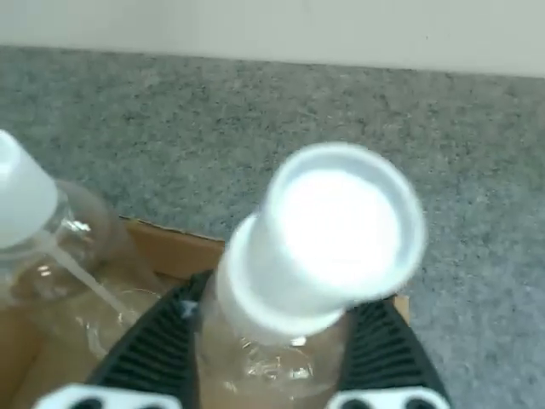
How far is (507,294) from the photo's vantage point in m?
0.192

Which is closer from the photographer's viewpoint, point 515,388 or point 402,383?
point 402,383

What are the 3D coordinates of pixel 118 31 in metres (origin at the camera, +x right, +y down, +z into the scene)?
(-0.119, -0.126, 0.280)

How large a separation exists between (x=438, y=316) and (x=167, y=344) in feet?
0.463

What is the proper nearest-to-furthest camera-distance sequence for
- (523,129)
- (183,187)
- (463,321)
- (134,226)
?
(134,226) → (463,321) → (183,187) → (523,129)

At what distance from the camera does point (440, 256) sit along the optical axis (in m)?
0.202

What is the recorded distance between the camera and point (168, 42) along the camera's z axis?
28.3cm

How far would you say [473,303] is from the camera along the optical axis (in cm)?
18.9

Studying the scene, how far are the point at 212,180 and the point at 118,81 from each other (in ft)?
0.365

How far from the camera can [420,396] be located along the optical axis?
7.4cm

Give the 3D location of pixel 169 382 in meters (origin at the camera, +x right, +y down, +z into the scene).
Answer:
(-0.024, 0.038, 0.082)

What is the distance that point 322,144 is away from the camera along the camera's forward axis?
0.240m

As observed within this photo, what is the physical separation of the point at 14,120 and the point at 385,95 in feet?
0.805

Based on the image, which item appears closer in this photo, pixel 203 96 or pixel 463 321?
pixel 463 321

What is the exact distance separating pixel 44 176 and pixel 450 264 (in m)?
0.183

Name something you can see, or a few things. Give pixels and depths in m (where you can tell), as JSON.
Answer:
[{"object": "standing bottle", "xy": [50, 247]}, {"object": "capped bottle", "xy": [336, 231]}, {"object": "cardboard box", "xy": [161, 247], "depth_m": 0.167}]

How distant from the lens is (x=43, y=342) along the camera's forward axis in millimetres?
169

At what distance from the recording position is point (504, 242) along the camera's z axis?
208mm
